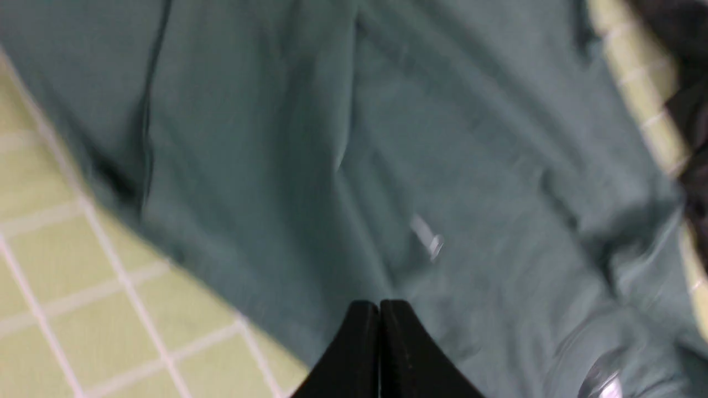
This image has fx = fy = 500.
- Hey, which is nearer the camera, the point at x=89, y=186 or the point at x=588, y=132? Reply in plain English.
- The point at x=89, y=186 is closer to the camera.
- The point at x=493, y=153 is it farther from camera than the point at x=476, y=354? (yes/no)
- yes
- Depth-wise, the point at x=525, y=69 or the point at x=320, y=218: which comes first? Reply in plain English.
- The nearer one is the point at x=320, y=218.
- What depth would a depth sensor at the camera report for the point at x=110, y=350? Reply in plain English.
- Roughly 26.2 cm.
